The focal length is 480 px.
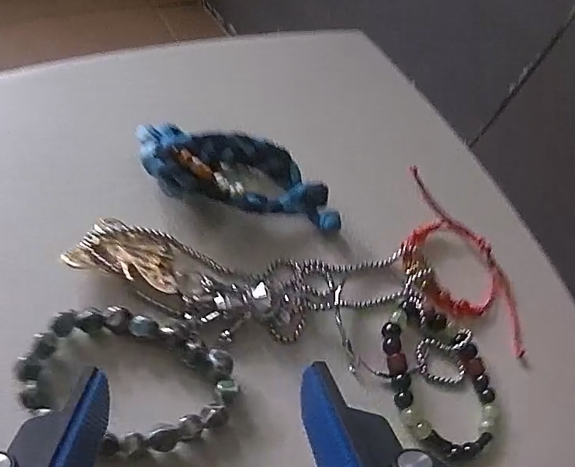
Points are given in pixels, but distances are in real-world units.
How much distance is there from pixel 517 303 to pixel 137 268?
0.636 feet

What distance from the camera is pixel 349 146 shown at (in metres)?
0.253

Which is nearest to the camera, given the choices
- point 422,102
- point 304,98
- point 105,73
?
point 105,73

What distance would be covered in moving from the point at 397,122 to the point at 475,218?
7.4cm

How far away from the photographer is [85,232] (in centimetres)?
17.1

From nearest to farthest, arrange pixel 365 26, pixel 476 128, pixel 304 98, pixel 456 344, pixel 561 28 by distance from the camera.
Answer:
pixel 456 344
pixel 304 98
pixel 561 28
pixel 476 128
pixel 365 26

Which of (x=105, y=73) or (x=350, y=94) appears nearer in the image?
(x=105, y=73)

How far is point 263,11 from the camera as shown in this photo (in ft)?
3.112

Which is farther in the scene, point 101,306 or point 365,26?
point 365,26

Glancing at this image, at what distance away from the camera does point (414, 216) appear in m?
0.241

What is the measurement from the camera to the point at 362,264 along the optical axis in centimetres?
21.1

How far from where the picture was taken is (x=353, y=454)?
82 millimetres

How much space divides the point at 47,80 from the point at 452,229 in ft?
0.724

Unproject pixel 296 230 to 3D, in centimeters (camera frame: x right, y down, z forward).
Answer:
(0.4, -0.2, 20.9)

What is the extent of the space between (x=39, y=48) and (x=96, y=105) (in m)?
0.826

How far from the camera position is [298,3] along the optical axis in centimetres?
85.9

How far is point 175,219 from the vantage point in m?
0.189

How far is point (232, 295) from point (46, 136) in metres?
0.109

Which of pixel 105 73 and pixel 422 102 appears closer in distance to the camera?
pixel 105 73

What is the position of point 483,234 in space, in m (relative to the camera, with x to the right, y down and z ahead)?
(0.111, 0.000, 0.254)

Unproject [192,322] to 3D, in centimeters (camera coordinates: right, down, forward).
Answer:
(-3.3, 3.2, 16.6)

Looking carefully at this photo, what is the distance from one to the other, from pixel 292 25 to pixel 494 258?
77.9 cm

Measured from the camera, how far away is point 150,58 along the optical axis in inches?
9.46
